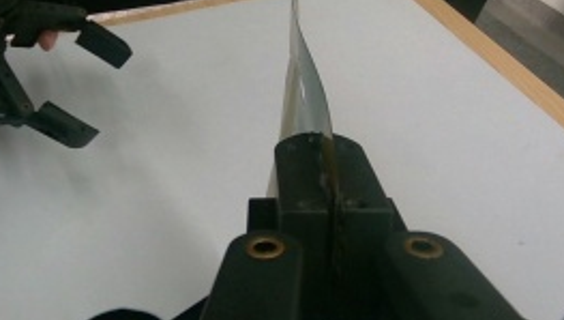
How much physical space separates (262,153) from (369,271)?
29.4 centimetres

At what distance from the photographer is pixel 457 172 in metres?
0.38

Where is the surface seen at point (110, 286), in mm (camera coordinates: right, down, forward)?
(-108, 80, 295)

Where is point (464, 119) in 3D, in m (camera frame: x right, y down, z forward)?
(0.164, -0.037, 0.420)

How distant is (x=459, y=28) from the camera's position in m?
0.54

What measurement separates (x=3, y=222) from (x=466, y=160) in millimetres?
353

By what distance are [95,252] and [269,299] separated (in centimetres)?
27.7

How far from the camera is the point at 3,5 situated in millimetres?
279

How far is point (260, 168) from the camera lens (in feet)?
1.19

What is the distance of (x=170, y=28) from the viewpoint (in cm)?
46.1

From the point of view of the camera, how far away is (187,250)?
315 millimetres

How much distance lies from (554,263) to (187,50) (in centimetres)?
35.3

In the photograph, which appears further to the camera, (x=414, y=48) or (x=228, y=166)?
(x=414, y=48)

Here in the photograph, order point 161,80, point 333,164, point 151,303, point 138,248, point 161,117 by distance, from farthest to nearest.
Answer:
point 161,80 → point 161,117 → point 138,248 → point 151,303 → point 333,164

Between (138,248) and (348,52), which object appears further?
(348,52)

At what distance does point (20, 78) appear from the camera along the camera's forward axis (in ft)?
1.30

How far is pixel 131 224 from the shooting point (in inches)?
12.68

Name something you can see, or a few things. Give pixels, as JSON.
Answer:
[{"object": "packet", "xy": [301, 82]}]
